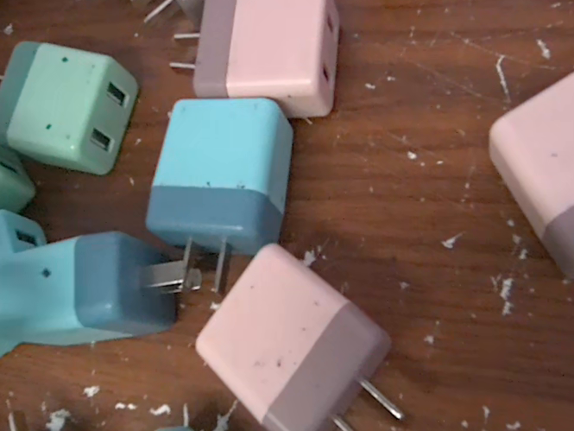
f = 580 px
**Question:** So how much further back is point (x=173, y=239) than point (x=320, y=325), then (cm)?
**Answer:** 3.2 centimetres

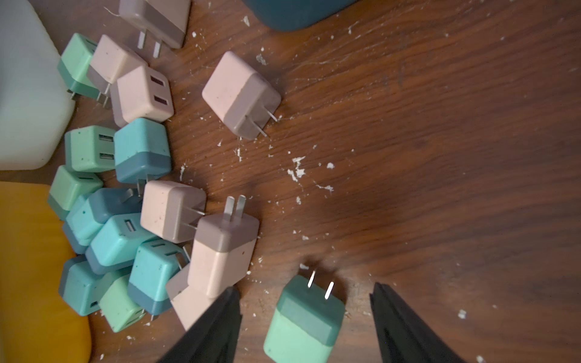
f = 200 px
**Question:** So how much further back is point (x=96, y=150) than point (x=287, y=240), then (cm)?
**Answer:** 5.2 centimetres

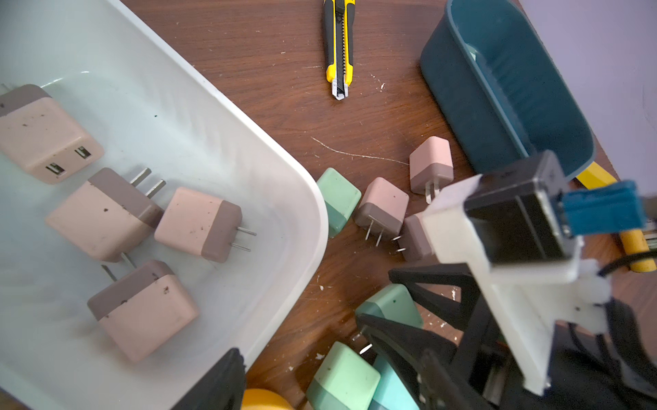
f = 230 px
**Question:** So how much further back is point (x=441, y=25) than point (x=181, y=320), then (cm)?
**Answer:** 12.8 centimetres

